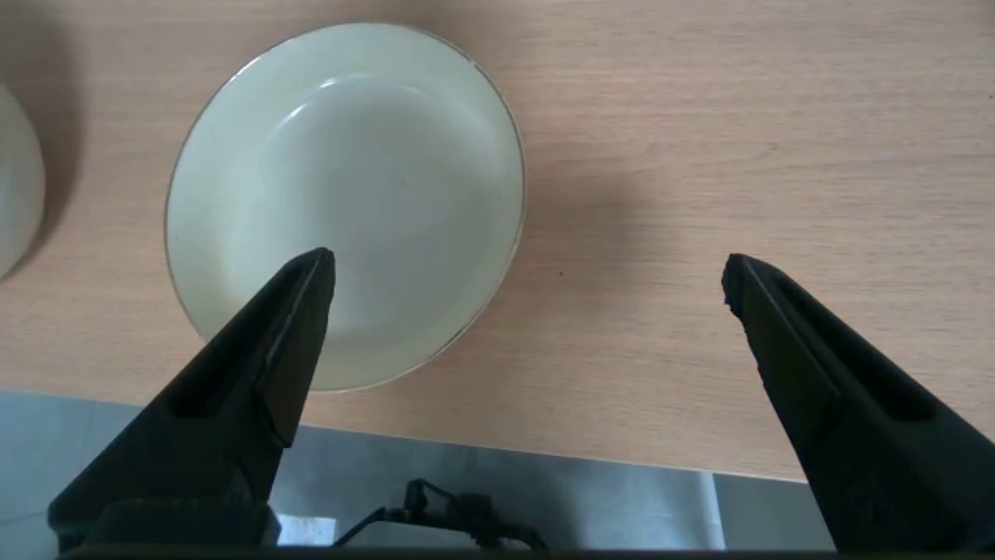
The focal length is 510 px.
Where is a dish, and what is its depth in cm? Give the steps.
Position in the image: (350, 196)
Endpoints: (192, 127), (505, 274)
Span in the image = √((505 - 192)² + (274 - 127)²) = 346 px
True span ≈ 14.0 cm
Distance from the camera = focal length · true span / span in the image = 510 · 14.0 / 346 = 20.6 cm
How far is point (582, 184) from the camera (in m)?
0.208
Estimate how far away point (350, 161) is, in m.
0.224
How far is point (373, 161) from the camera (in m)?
0.222
